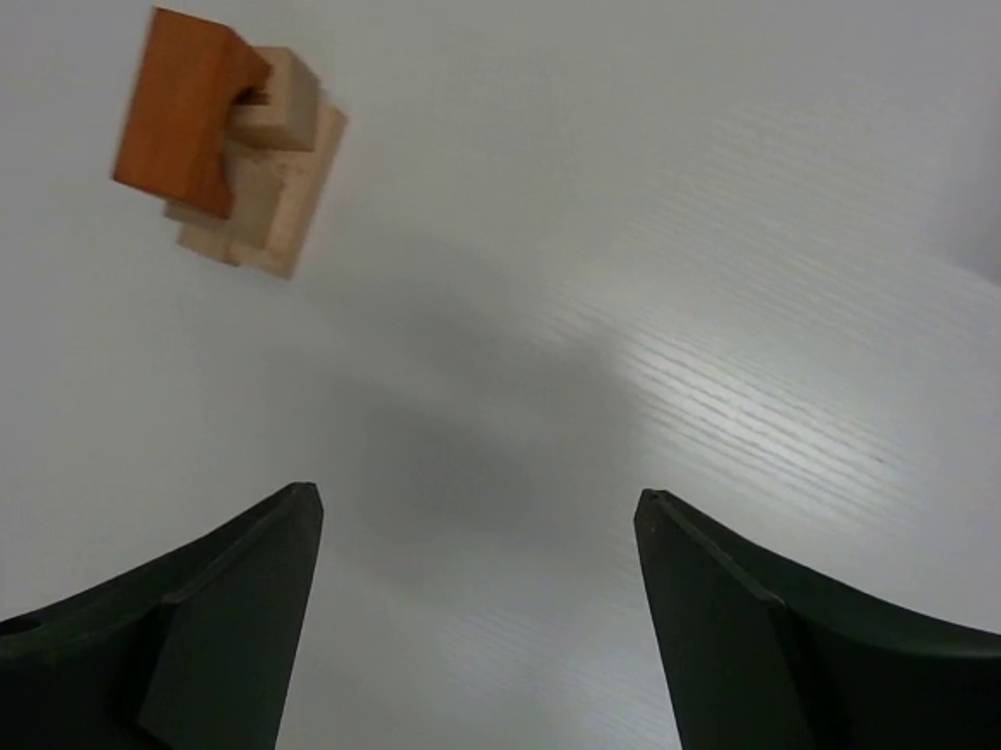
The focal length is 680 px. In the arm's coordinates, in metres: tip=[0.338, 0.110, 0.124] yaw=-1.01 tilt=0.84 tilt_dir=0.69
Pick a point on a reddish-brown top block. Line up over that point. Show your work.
Reddish-brown top block: pixel (200, 66)
Where the gripper would land: (521, 453)
Offset right in the image ≈ -0.100 m
Offset up in the image ≈ 0.134 m
Image right, in the arm's axes = (cos(yaw), sin(yaw)) = (cos(-1.01), sin(-1.01)) = (0.532, -0.847)
Image up, in the arm's axes = (-sin(yaw), cos(yaw)) = (0.847, 0.532)
Move = offset right × image right + offset up × image up = -0.100 × (0.532, -0.847) + 0.134 × (0.847, 0.532) = (0.060, 0.156) m
New position = tip + move = (0.338, 0.110) + (0.060, 0.156) = (0.398, 0.266) m
Distance to move = √(0.060² + 0.156²) = 0.167 m
Already lined up (within 0.02 m)? 0.167 ≥ 0.02, so no
